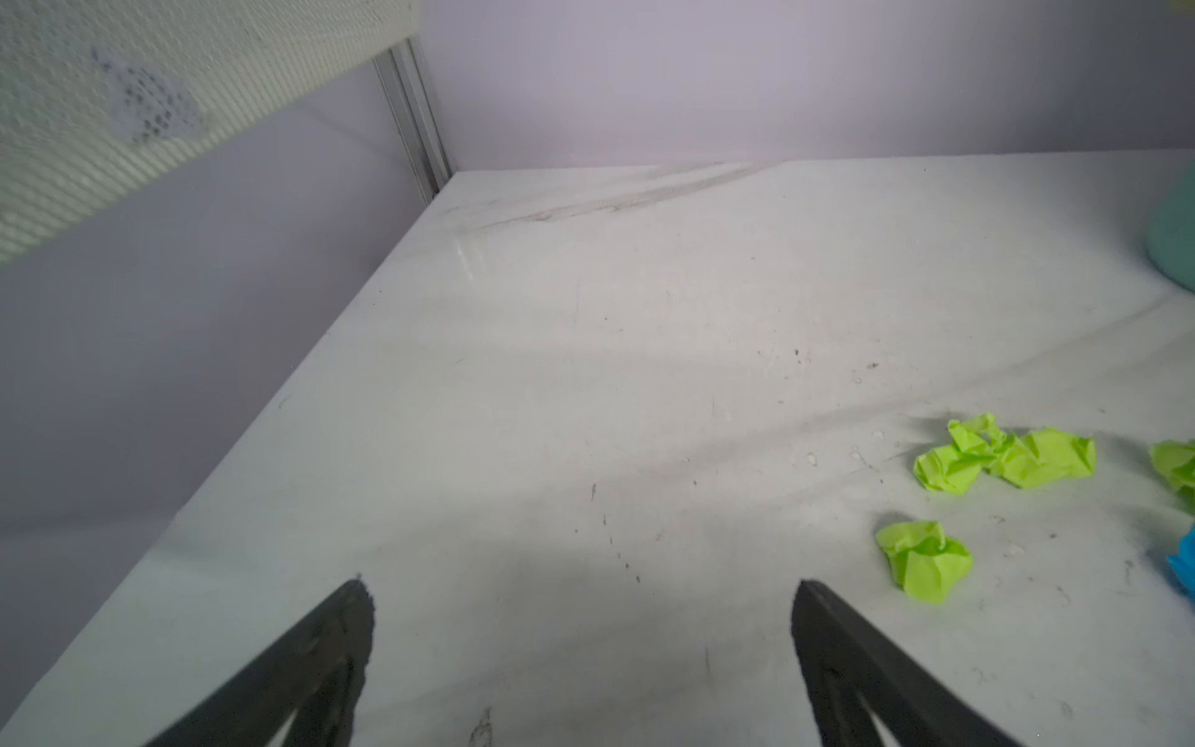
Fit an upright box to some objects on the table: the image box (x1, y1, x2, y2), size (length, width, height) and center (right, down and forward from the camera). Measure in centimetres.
crumpled green paper: [875, 521, 973, 603]; [2.4, 1.7, 2.2]; [11.0, 6.0, 14.7] cm

